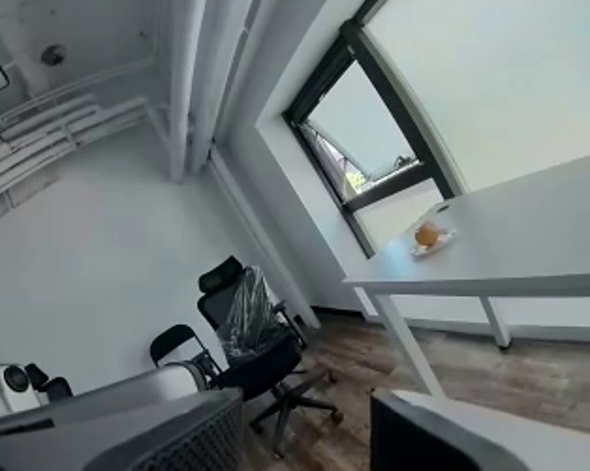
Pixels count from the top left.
I need to know which of point [207, 89] and point [258, 17] is farther from the camera.
(A) point [258, 17] (B) point [207, 89]
=> (B)
What is the depth value of point [61, 203]?
(A) 2.31 meters (B) 1.45 meters (C) 5.79 meters (D) 3.65 meters
=> (A)
Report the depth value at point [81, 104].
(A) 0.70 meters (B) 2.13 meters (C) 1.22 meters
=> (B)
Which one is more in the foreground, point [173, 244] or point [476, 162]?
(A) point [476, 162] (B) point [173, 244]
=> (A)
Is point [188, 4] less than 0.53 meters out from the lens?
(A) Yes (B) No
=> (B)
